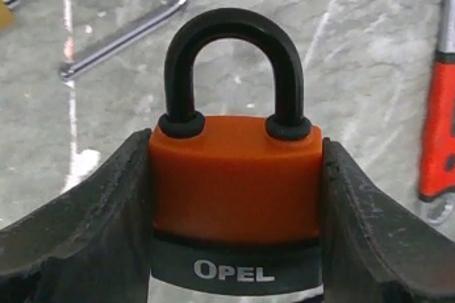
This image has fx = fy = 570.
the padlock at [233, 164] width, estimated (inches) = 1.6
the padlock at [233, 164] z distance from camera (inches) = 5.1
